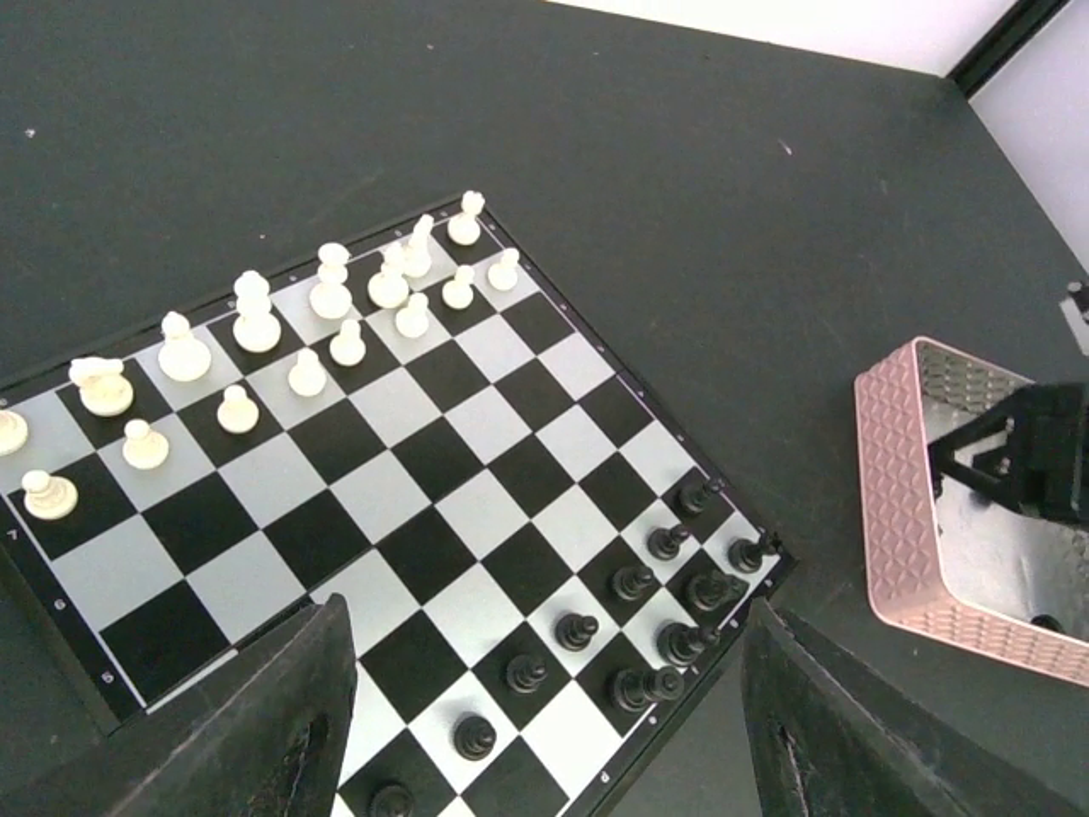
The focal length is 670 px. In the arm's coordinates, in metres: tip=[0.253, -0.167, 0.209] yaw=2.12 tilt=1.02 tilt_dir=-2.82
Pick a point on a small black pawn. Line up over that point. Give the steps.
Small black pawn: at (575, 628)
Where the gripper would land: (381, 741)
Error right in the image: about 0.072 m
Error up in the image: about 0.044 m
Image right, in the arm's axes = (cos(yaw), sin(yaw)) = (cos(2.12), sin(2.12)) = (-0.522, 0.853)
Image up, in the arm's axes = (-sin(yaw), cos(yaw)) = (-0.853, -0.522)
Move = error right * image right + error up * image up = 0.072 * (-0.522, 0.853) + 0.044 * (-0.853, -0.522) = (-0.075, 0.038) m
Target = tip + move = (0.253, -0.167) + (-0.075, 0.038) = (0.178, -0.129) m
Length of the move = sqrt((-0.075)^2 + 0.038^2) = 0.084 m
Lined up already (within 0.02 m)? 0.084 >= 0.02, so no
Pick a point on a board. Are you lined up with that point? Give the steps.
Board: at (470, 477)
Where the gripper would land: (381, 741)
Error right in the image: about 0.026 m
Error up in the image: about 0.111 m
Image right, in the arm's axes = (cos(yaw), sin(yaw)) = (cos(2.12), sin(2.12)) = (-0.522, 0.853)
Image up, in the arm's axes = (-sin(yaw), cos(yaw)) = (-0.853, -0.522)
Move = error right * image right + error up * image up = 0.026 * (-0.522, 0.853) + 0.111 * (-0.853, -0.522) = (-0.108, -0.036) m
Target = tip + move = (0.253, -0.167) + (-0.108, -0.036) = (0.145, -0.203) m
Length of the move = sqrt((-0.108)^2 + (-0.036)^2) = 0.114 m
Lined up (within 0.02 m)? 0.114 >= 0.02, so no
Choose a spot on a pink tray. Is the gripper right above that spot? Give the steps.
Pink tray: at (962, 571)
Where the gripper would land: (381, 741)
Error right in the image: about 0.333 m
Error up in the image: about 0.104 m
Image right, in the arm's axes = (cos(yaw), sin(yaw)) = (cos(2.12), sin(2.12)) = (-0.522, 0.853)
Image up, in the arm's axes = (-sin(yaw), cos(yaw)) = (-0.853, -0.522)
Move = error right * image right + error up * image up = 0.333 * (-0.522, 0.853) + 0.104 * (-0.853, -0.522) = (-0.263, 0.230) m
Target = tip + move = (0.253, -0.167) + (-0.263, 0.230) = (-0.010, 0.063) m
Length of the move = sqrt((-0.263)^2 + 0.230^2) = 0.349 m
Lined up (within 0.02 m)? 0.349 >= 0.02, so no
